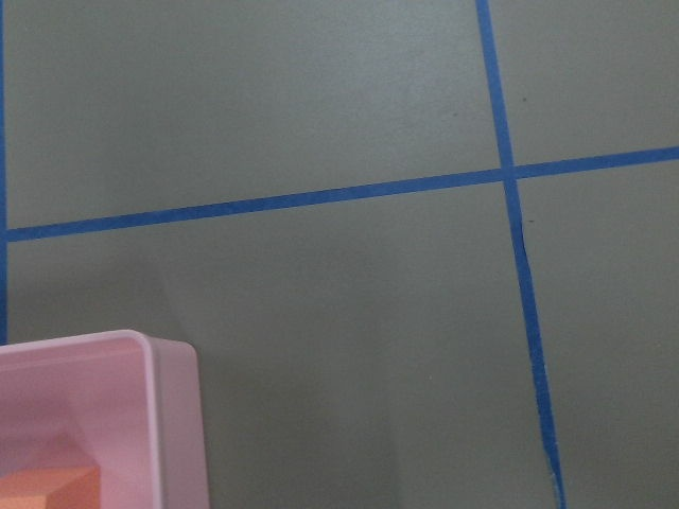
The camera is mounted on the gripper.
> Tell me how far it is between the surface at column 142, row 331 and the surface at column 290, row 159. Use metres.
0.172 m
> Estimate how far from the lens the surface at column 290, row 159 is. Use metres.
0.382 m
> How far is the surface at column 455, row 98 from me, looking through this camera in metres?
0.386 m
> Tell me if the surface at column 142, row 331 is nearer to the camera than 0.9 m.
Yes
> I need the actual distance from the surface at column 83, row 369 to the surface at column 580, row 37, not the on-screen one. Use metres.
0.462 m
> Checking: how far is the surface at column 589, row 332 from the surface at column 455, row 98 in metres?
0.204 m
> camera to the surface at column 589, row 332 distance pls
Use metres.
0.359 m
> the depth at the surface at column 580, row 37 in metres?
0.390 m
